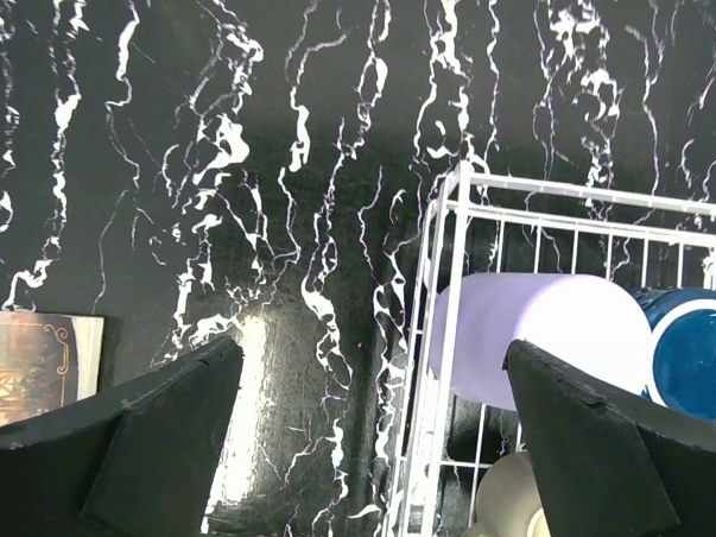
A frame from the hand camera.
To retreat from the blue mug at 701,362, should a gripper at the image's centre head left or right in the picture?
left
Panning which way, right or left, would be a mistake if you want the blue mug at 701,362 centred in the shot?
left
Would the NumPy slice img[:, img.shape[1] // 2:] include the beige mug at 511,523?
yes
